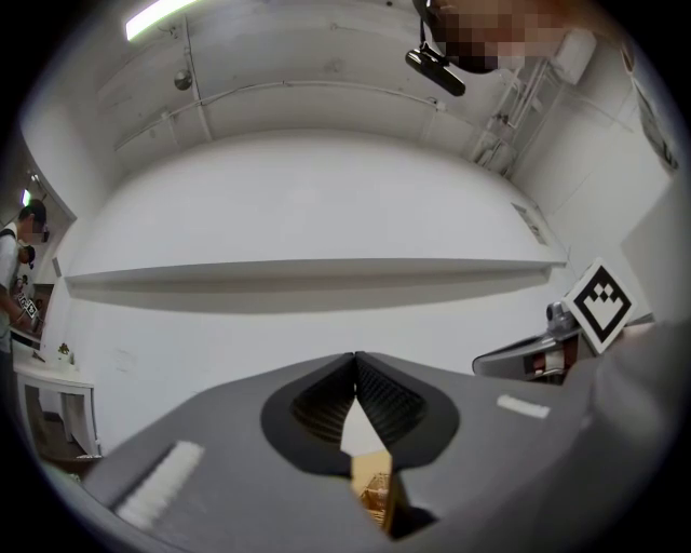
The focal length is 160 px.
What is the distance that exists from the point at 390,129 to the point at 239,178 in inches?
60.37

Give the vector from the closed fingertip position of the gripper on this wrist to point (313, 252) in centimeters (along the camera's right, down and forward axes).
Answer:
(-13.5, -13.8, 47.3)

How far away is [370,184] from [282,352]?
94.1 centimetres

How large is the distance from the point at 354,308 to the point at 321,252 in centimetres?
27.5

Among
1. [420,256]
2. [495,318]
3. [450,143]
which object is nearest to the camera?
[420,256]

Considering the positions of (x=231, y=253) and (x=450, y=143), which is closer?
(x=231, y=253)

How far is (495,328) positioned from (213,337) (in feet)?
4.557

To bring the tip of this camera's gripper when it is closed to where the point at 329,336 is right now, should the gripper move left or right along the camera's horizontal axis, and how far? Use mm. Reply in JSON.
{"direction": "left", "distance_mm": 81}

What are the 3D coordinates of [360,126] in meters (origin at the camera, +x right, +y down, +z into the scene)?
(0.118, -1.498, 1.296)

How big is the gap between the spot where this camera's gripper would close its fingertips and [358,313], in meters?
0.571

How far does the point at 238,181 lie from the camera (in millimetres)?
750

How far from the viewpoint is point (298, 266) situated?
603 mm

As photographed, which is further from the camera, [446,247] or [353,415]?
[446,247]

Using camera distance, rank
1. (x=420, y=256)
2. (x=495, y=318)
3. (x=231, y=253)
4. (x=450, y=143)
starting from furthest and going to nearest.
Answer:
(x=450, y=143) > (x=495, y=318) > (x=420, y=256) > (x=231, y=253)

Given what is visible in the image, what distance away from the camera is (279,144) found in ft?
3.386

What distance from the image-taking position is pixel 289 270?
0.629 metres

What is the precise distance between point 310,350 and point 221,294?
0.475m

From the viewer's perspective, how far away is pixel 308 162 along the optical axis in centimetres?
90.1

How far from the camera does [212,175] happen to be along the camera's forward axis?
0.778m

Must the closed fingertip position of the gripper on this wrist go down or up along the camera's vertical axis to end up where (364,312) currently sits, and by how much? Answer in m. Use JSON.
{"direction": "down", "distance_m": 0.106}

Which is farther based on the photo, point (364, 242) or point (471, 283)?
point (471, 283)

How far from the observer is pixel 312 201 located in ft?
2.349

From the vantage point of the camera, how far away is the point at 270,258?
21.61 inches

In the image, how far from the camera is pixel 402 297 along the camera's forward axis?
0.730 meters

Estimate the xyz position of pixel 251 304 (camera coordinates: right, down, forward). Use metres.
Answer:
(-0.415, 0.123, 0.626)

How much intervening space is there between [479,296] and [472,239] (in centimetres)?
33.6

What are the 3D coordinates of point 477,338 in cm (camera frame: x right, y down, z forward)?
(65.7, 32.3, 66.5)
